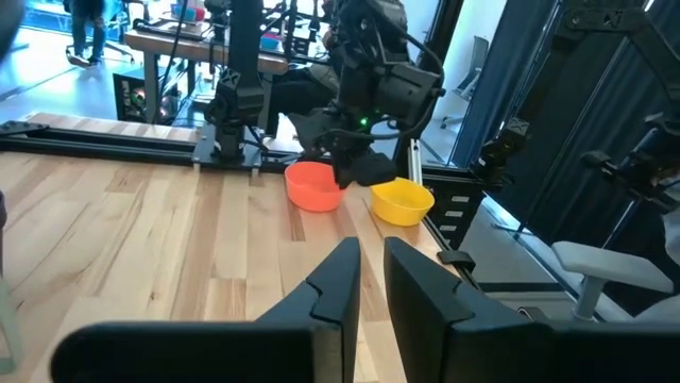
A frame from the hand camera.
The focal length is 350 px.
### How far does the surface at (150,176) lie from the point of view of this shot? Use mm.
604 mm.

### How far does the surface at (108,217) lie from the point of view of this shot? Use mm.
486 mm.

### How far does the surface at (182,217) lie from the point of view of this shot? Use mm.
520 mm.

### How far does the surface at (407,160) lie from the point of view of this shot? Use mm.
751 mm.

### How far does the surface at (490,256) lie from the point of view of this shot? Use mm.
2277 mm.

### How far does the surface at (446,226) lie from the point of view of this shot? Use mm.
870 mm.

